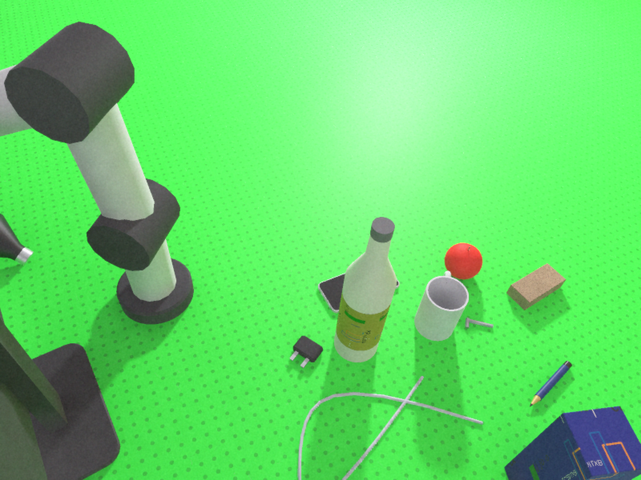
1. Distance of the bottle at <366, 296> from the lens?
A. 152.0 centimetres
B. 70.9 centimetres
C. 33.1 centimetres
B
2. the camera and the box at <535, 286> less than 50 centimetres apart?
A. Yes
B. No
B
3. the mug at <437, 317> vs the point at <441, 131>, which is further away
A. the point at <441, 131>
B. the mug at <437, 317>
A
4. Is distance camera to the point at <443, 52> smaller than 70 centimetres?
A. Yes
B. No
B
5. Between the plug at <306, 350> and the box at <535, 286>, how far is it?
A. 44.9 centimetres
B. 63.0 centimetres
A
